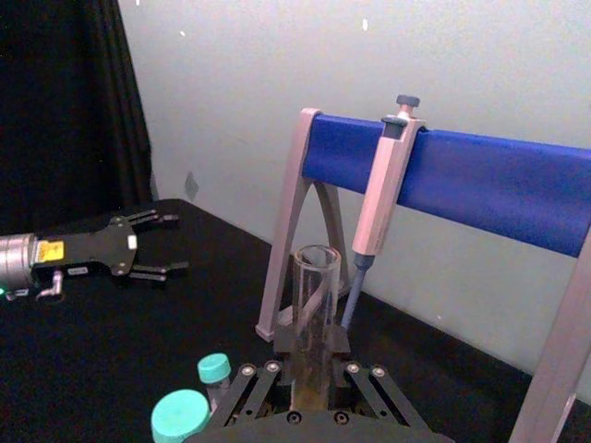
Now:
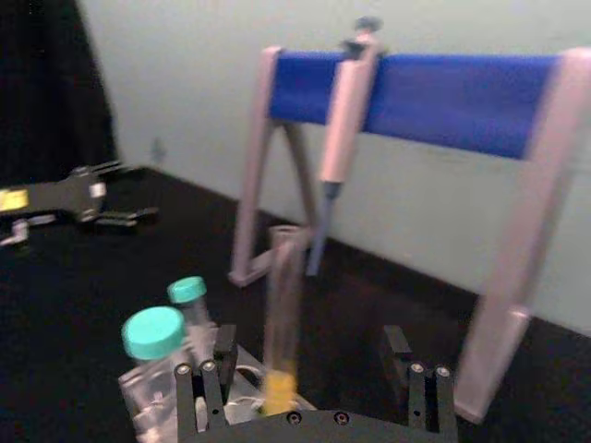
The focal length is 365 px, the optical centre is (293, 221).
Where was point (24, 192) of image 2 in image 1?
[61, 243]
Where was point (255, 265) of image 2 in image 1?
[281, 319]
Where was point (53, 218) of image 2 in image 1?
[87, 270]
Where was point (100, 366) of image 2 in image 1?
[123, 426]
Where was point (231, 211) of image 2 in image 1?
[262, 257]
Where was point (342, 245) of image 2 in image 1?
[373, 299]
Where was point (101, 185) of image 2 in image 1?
[134, 237]
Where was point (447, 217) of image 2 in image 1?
[484, 284]
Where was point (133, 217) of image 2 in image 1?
[165, 271]
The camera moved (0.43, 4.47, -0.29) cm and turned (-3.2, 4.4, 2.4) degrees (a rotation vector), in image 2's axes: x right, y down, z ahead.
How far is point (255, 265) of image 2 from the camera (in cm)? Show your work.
Same point in image 1: (281, 319)
Lens distortion: small
Corrected for the turn = (281, 319) rotated by (3.2, -4.4, -2.4) degrees = (257, 299)
Disparity in y = 299 − 265 = 34 px
Pixels from centre = 299 − 221 = 78 px
Depth = (focal length × move down − pixels from centre × move ahead) ÷ disparity = (365 × 4.47 − 78 × (-0.29)) ÷ 34 = (1631.55 − (-22.62)) ÷ 34 = 1654.17 ÷ 34 = 48.7 cm
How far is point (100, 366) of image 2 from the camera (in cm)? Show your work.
Same point in image 1: (123, 426)
Lens distortion: small
Corrected for the turn = (123, 426) rotated by (3.2, -4.4, -2.4) degrees = (102, 415)
Disparity in y = 415 − 366 = 49 px
Pixels from centre = 415 − 221 = 194 px
Depth = (focal length × move down − pixels from centre × move ahead) ÷ disparity = (365 × 4.47 − 194 × (-0.29)) ÷ 49 = (1631.55 − (-56.26)) ÷ 49 = 1687.81 ÷ 49 = 34.4 cm
